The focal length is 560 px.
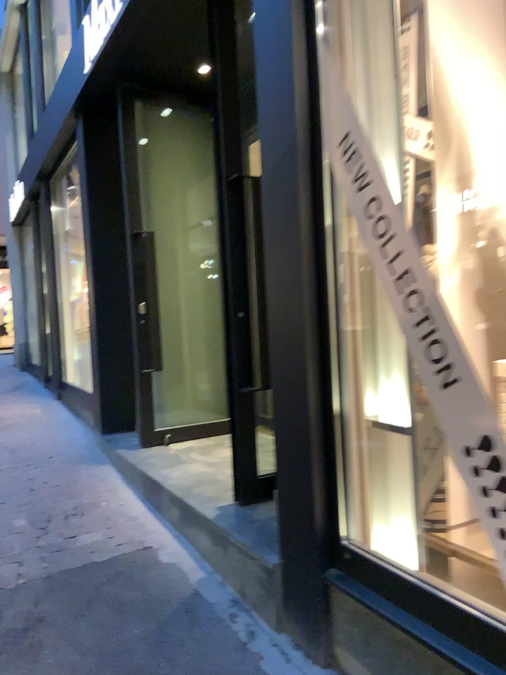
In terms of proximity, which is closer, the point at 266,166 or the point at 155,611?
the point at 266,166

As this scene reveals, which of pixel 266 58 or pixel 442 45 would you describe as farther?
pixel 442 45

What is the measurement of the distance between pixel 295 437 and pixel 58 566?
1426 mm

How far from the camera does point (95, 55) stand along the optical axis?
3588mm

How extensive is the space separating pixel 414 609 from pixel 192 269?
3.22 metres

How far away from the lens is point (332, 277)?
71.6 inches

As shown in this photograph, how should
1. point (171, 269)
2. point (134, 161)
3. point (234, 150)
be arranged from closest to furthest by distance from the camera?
point (234, 150) < point (134, 161) < point (171, 269)

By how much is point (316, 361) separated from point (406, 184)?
977 millimetres

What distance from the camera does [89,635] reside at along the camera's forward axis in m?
2.05

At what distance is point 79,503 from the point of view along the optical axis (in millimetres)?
3291

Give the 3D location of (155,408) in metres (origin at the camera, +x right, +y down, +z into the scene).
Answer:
(-0.74, 0.60, 4.31)

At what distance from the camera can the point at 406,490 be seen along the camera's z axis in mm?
3031

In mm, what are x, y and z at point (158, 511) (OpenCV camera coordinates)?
(-511, 989, 3066)

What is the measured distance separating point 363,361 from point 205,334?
263 centimetres

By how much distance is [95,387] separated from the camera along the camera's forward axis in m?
4.66

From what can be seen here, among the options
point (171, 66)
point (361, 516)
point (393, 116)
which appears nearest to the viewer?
point (361, 516)

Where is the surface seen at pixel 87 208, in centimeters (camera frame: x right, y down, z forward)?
(-139, -103, 474)

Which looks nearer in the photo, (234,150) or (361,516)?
(361,516)

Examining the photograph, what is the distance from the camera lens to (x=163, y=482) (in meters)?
3.09

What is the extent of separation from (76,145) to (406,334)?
4.34 m

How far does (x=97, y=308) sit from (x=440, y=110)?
3.12 m

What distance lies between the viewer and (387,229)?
1.59 meters

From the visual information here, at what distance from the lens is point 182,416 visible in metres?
4.36
